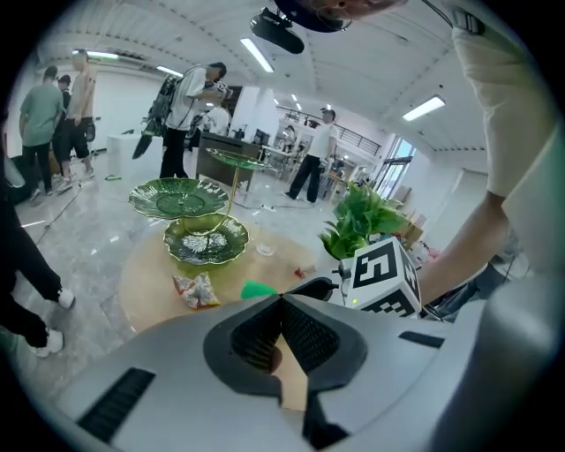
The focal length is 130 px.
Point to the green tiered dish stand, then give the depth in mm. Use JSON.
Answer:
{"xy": [205, 238], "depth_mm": 386}

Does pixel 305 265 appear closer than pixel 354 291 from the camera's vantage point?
No

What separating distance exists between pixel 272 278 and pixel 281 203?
1.901 meters

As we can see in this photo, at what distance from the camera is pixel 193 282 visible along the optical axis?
231mm

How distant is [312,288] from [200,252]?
0.988 ft

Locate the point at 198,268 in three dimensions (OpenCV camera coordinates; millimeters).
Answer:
(-210, 104, 303)

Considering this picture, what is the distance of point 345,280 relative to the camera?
0.165 m

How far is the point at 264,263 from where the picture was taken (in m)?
0.403

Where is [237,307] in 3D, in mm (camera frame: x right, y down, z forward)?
(-29, 54, 81)

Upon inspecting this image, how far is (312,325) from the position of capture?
0.072 meters

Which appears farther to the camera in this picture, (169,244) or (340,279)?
(169,244)

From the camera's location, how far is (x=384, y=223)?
0.262m

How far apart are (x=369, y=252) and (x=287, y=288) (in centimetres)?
26.3

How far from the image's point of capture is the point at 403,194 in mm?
3149

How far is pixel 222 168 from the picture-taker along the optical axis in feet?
5.417

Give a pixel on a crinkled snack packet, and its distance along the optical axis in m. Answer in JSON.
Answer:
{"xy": [196, 289], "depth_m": 0.225}

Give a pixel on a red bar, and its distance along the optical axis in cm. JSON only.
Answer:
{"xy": [307, 270], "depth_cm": 43.9}

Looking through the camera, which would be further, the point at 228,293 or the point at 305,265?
the point at 305,265

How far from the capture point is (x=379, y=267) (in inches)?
4.74

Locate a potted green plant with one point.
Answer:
(363, 216)

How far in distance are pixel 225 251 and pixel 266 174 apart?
385.8 centimetres
